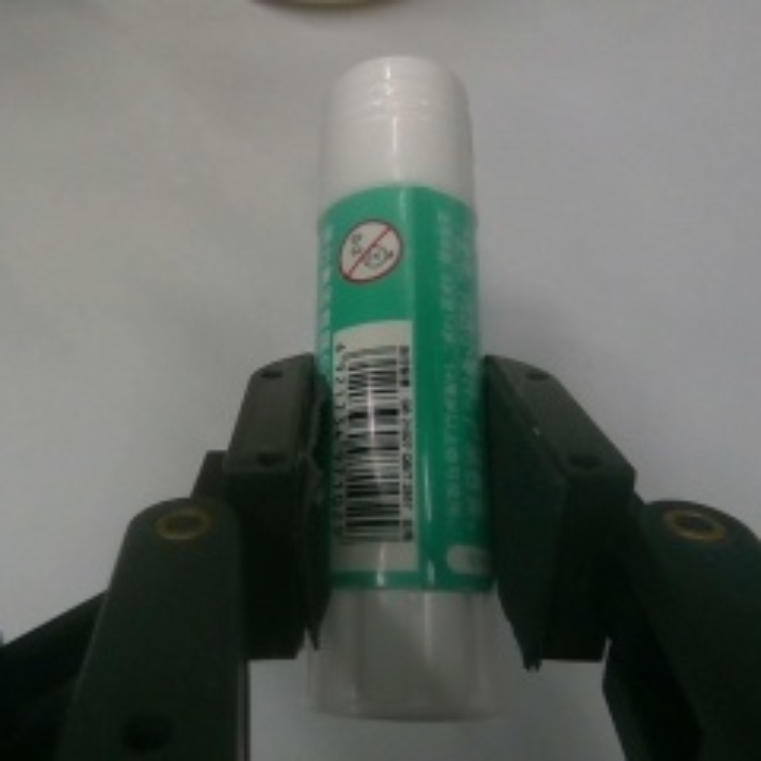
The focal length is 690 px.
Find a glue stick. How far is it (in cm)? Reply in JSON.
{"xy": [401, 657], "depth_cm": 7.2}
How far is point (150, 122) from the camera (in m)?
0.204
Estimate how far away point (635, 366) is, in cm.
16.5
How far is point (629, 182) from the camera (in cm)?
19.0
